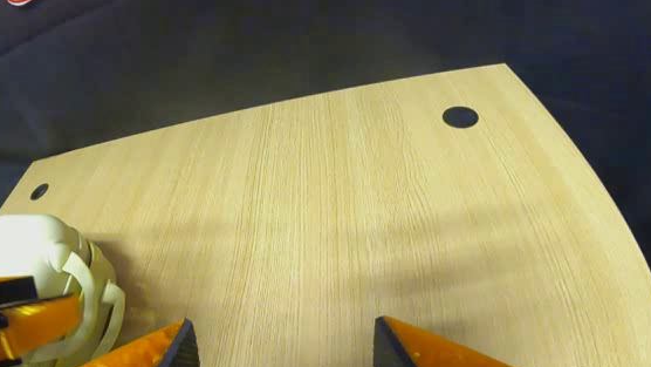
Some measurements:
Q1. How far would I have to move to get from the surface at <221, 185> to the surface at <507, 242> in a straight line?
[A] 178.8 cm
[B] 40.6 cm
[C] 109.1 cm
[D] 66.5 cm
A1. B

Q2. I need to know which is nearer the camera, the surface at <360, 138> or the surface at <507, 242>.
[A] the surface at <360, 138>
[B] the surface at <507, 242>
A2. B

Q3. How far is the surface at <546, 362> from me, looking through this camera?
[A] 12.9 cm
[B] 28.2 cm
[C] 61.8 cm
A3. B

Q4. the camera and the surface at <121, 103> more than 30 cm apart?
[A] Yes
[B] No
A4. A

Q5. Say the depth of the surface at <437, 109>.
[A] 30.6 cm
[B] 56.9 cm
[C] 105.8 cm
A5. B

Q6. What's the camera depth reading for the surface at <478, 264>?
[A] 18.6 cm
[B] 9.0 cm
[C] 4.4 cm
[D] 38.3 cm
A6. D

